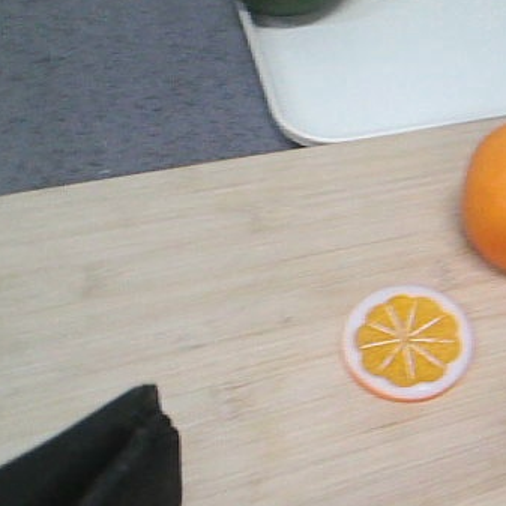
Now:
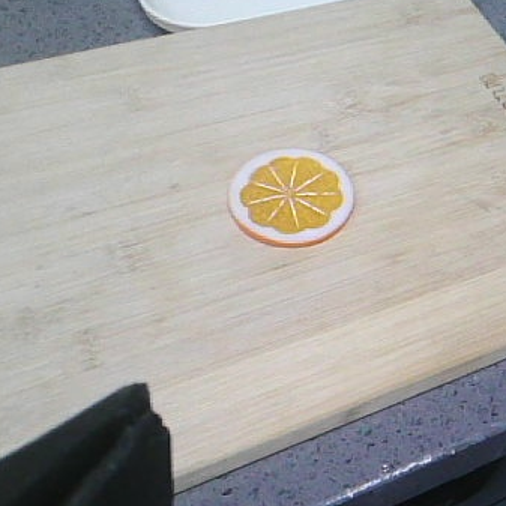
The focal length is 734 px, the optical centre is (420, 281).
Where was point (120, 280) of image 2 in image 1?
[223, 426]
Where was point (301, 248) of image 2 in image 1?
[411, 404]
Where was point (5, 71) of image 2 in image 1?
[132, 180]
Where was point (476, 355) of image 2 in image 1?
out of view
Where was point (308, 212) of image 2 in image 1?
[423, 362]
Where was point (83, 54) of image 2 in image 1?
[209, 166]
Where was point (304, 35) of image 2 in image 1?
[430, 155]
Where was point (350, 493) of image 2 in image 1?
out of view
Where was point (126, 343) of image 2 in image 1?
[222, 502]
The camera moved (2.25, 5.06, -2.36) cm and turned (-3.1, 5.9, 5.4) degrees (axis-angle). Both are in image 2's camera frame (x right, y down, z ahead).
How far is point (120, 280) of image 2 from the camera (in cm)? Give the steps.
Match in image 1: (223, 426)
Lens distortion: small
With the camera's turn undone = (223, 426) rotated by (3.1, -5.9, -5.4) degrees = (155, 411)
Disparity in y = 411 - 280 = 131 px
Pixels from centre = 411 - 281 = 130 px
Depth = (focal length × move down - pixels from centre × move ahead) / disparity = (734 × 5.06 - 130 × (-2.36)) / 131 = (3714.04 - (-306.8)) / 131 = 4020.84 / 131 = 30.7 cm
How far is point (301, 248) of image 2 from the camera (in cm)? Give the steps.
Match in image 1: (411, 404)
Lens distortion: small
With the camera's turn undone = (411, 404) rotated by (3.1, -5.9, -5.4) degrees = (345, 368)
Disparity in y = 368 - 248 = 120 px
Pixels from centre = 368 - 281 = 87 px
Depth = (focal length × move down - pixels from centre × move ahead) / disparity = (734 × 5.06 - 87 × (-2.36)) / 120 = (3714.04 - (-205.32)) / 120 = 3919.36 / 120 = 32.7 cm
